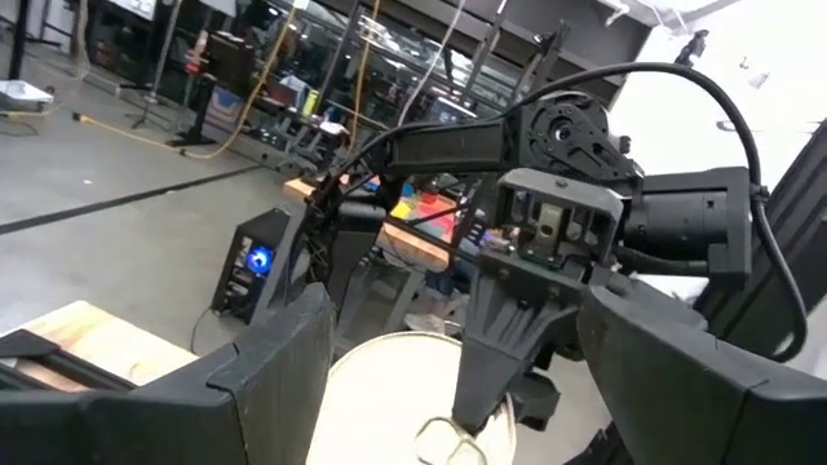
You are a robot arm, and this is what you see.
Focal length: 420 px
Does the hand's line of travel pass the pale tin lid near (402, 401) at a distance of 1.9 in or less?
No.
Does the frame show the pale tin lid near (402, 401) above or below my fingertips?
Below.
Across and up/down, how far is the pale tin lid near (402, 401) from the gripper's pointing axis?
Left by 0.7 in / down by 3.2 in.
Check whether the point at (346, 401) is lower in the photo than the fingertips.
Yes.
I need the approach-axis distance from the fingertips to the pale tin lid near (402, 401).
2.3 in.
